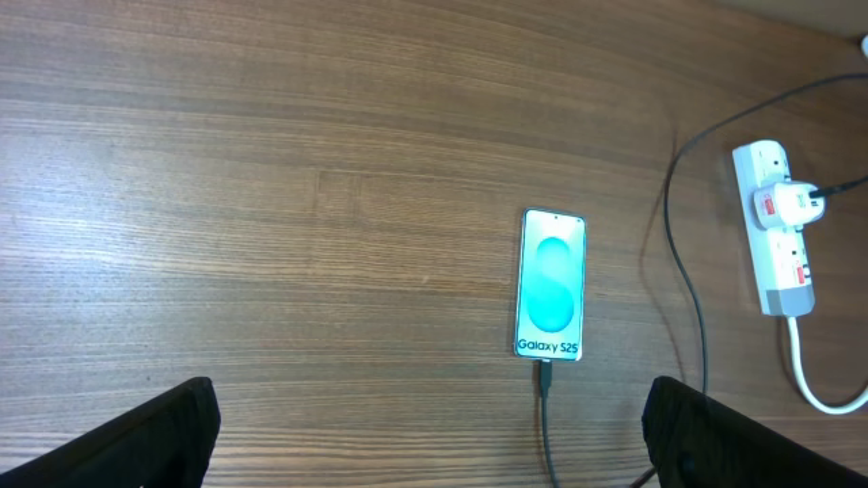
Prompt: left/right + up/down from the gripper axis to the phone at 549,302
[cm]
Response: Shift 11.3 cm right and 16.9 cm down.

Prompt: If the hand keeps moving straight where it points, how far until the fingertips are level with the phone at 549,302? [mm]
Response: Estimated 293 mm.

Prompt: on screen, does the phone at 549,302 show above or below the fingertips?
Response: In the image, the phone at 549,302 is above the fingertips.

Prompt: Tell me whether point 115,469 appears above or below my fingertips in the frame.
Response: Point 115,469 appears below the fingertips in the frame.

